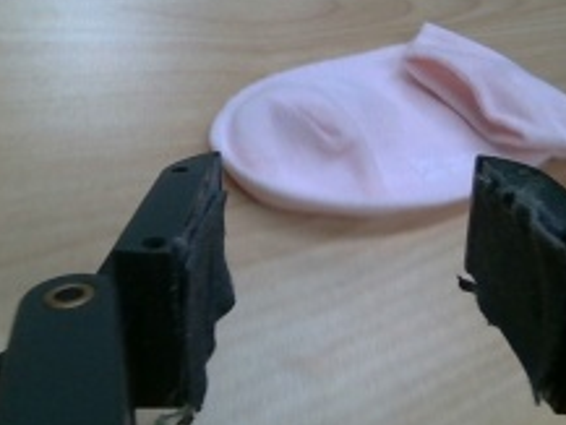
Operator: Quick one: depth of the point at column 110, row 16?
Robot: approximately 204 mm
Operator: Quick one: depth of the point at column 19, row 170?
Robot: approximately 153 mm
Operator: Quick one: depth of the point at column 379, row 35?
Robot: approximately 246 mm
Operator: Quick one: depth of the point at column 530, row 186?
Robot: approximately 88 mm
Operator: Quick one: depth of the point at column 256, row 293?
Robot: approximately 149 mm
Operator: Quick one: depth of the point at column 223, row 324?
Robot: approximately 141 mm
